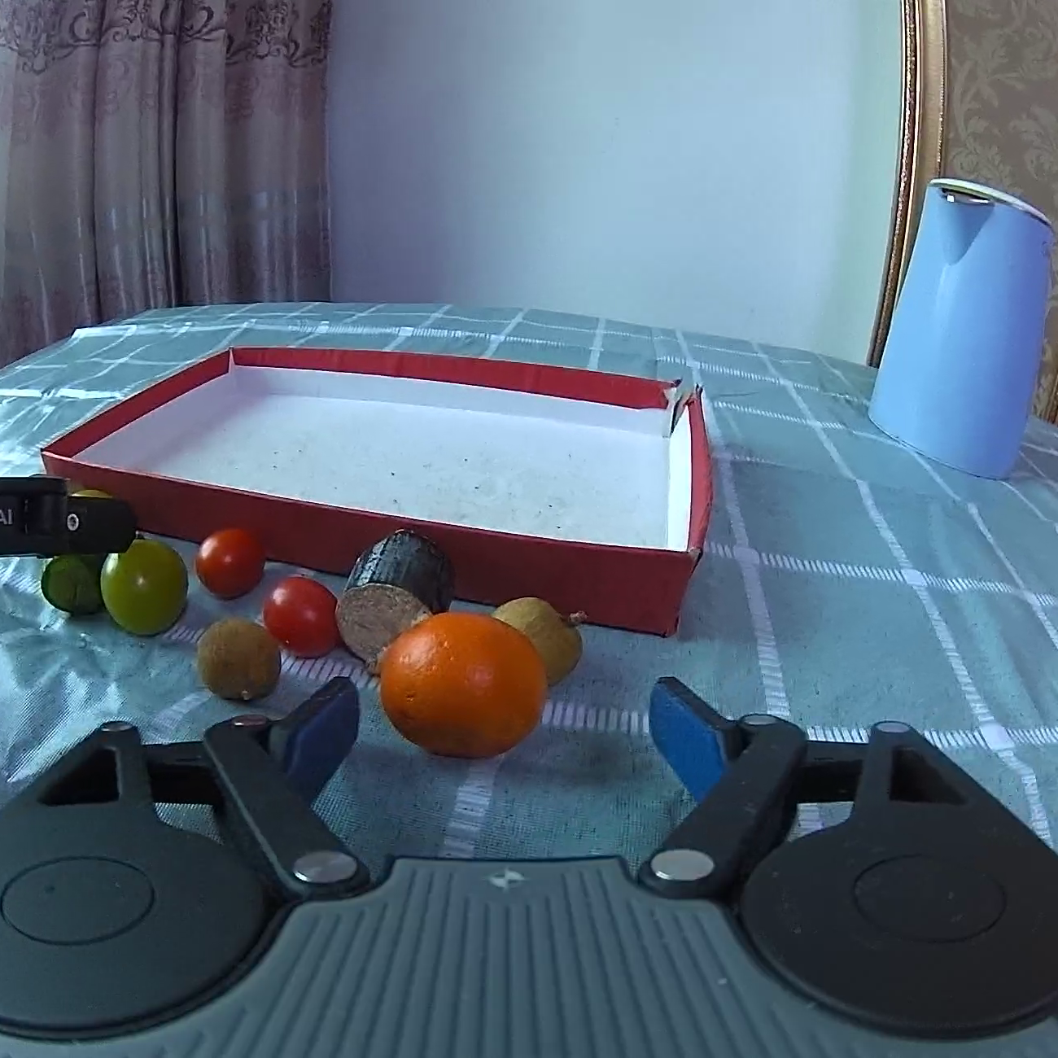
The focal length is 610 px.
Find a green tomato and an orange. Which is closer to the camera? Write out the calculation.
Green tomato: at (142, 582), depth ≈ 18.7 cm
Orange: at (463, 681), depth ≈ 12.2 cm
Comparison: 12.2 < 18.7
Closer: orange
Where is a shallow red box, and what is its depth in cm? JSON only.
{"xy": [562, 487], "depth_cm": 30.0}
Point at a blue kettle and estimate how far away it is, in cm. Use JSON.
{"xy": [965, 339], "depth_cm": 34.8}
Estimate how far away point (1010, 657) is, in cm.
19.6
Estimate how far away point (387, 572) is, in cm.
18.4
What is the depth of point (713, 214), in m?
0.949
